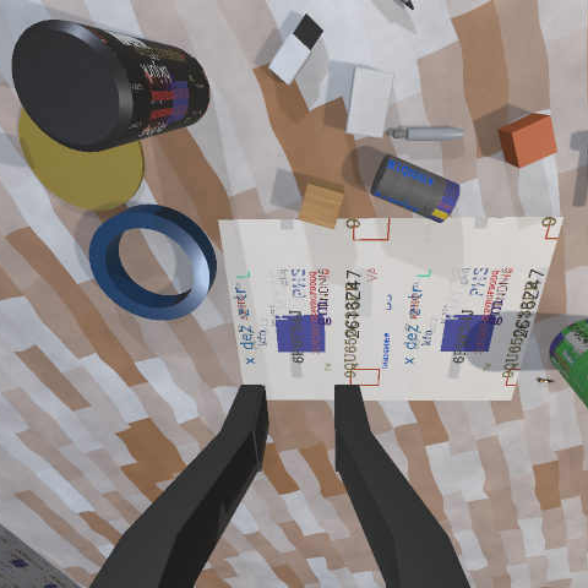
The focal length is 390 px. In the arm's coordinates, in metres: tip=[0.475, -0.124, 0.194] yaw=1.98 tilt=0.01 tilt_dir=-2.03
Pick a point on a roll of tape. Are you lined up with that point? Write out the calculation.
Roll of tape: pixel (129, 288)
Where the gripper would land: (319, 218)
Error right in the image ≈ -0.178 m
Error up in the image ≈ -0.071 m
Image right, in the arm's axes = (cos(yaw), sin(yaw)) = (cos(1.98), sin(1.98)) = (-0.398, 0.917)
Image up, in the arm's axes = (-sin(yaw), cos(yaw)) = (-0.917, -0.398)
Move = error right * image right + error up * image up = -0.178 * (-0.398, 0.917) + (-0.071) * (-0.917, -0.398) = (0.136, -0.135) m
Target = tip + move = (0.475, -0.124) + (0.136, -0.135) = (0.611, -0.259) m
Distance to move = sqrt(0.136^2 + (-0.135)^2) = 0.192 m
Lined up (within 0.02 m)? 0.192 >= 0.02, so no
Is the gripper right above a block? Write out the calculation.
Block: pixel (321, 202)
Where the gripper would land: (319, 218)
Error right in the image ≈ 0.002 m
Error up in the image ≈ 0.012 m
Image right, in the arm's axes = (cos(yaw), sin(yaw)) = (cos(1.98), sin(1.98)) = (-0.398, 0.917)
Image up, in the arm's axes = (-sin(yaw), cos(yaw)) = (-0.917, -0.398)
Move = error right * image right + error up * image up = 0.002 * (-0.398, 0.917) + 0.012 * (-0.917, -0.398) = (-0.012, -0.003) m
Target = tip + move = (0.475, -0.124) + (-0.012, -0.003) = (0.463, -0.127) m
Distance to move = sqrt((-0.012)^2 + (-0.003)^2) = 0.012 m
Lined up (within 0.02 m)? 0.012 < 0.02, so yes
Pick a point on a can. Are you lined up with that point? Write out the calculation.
Can: pixel (104, 85)
Where the gripper would land: (319, 218)
Error right in the image ≈ -0.089 m
Error up in the image ≈ 0.093 m
Image right, in the arm's axes = (cos(yaw), sin(yaw)) = (cos(1.98), sin(1.98)) = (-0.398, 0.917)
Image up, in the arm's axes = (-sin(yaw), cos(yaw)) = (-0.917, -0.398)
Move = error right * image right + error up * image up = -0.089 * (-0.398, 0.917) + 0.093 * (-0.917, -0.398) = (-0.050, -0.119) m
Target = tip + move = (0.475, -0.124) + (-0.050, -0.119) = (0.425, -0.243) m
Distance to move = sqrt((-0.050)^2 + (-0.119)^2) = 0.129 m
Lined up (within 0.02 m)? 0.129 >= 0.02, so no
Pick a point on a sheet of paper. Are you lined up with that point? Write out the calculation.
Sheet of paper: pixel (386, 304)
Where the gripper would land: (319, 218)
Error right in the image ≈ 0.062 m
Error up in the image ≈ -0.095 m
Image right, in the arm's axes = (cos(yaw), sin(yaw)) = (cos(1.98), sin(1.98)) = (-0.398, 0.917)
Image up, in the arm's axes = (-sin(yaw), cos(yaw)) = (-0.917, -0.398)
Move = error right * image right + error up * image up = 0.062 * (-0.398, 0.917) + (-0.095) * (-0.917, -0.398) = (0.062, 0.095) m
Target = tip + move = (0.475, -0.124) + (0.062, 0.095) = (0.537, -0.029) m
Distance to move = sqrt(0.062^2 + 0.095^2) = 0.113 m
Lined up (within 0.02 m)? 0.113 >= 0.02, so no
